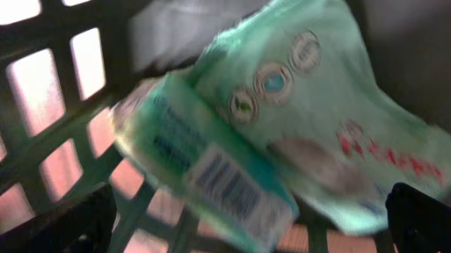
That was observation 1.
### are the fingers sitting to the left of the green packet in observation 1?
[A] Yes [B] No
B

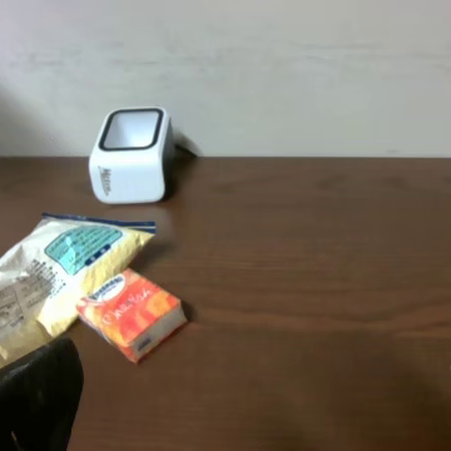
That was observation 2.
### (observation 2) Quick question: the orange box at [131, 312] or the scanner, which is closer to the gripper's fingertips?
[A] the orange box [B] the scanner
A

